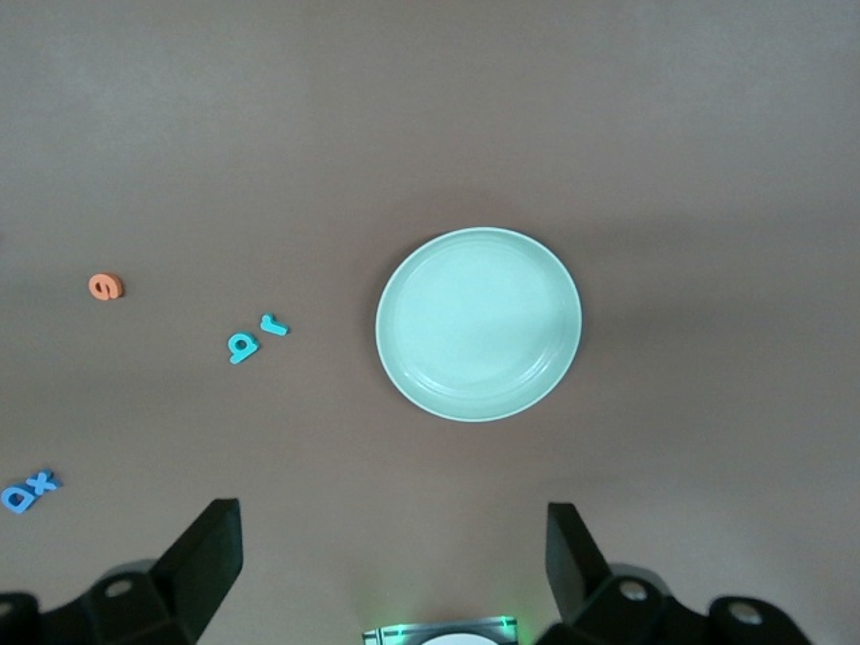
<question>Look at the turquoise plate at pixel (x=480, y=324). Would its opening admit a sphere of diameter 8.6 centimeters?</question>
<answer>yes</answer>
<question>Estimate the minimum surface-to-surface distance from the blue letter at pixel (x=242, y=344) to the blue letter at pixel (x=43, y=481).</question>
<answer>24.2 centimeters</answer>
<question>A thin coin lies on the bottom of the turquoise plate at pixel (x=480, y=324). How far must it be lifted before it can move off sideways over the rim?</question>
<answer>2.1 centimeters</answer>
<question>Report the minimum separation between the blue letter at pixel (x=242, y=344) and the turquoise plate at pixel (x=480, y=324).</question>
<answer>11.9 centimeters</answer>
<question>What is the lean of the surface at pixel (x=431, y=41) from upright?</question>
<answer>90°</answer>
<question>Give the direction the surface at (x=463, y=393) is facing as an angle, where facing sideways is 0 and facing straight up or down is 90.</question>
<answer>67°</answer>
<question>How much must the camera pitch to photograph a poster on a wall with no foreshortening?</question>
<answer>71°</answer>
